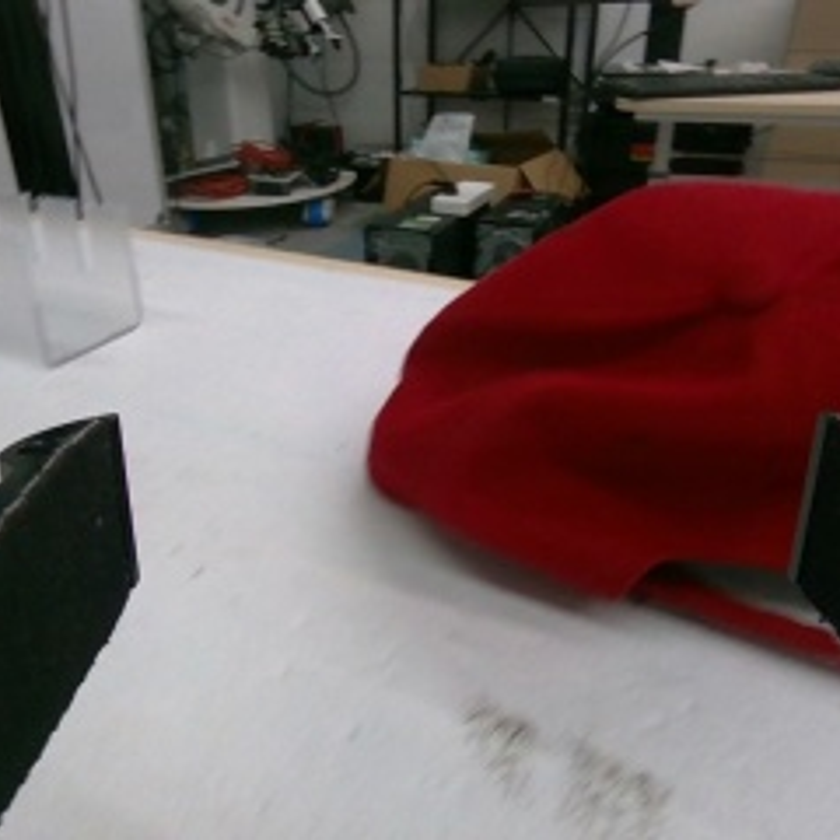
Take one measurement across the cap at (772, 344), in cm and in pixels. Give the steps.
Real size ≈ 12.7 cm
Edge pixels: (695, 615), (816, 195)
Size in pixels = √((816 - 695)² + (615 - 195)²) = 437 px
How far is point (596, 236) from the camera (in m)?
0.238
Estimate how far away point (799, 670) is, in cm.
20.4
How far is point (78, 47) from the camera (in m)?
2.371
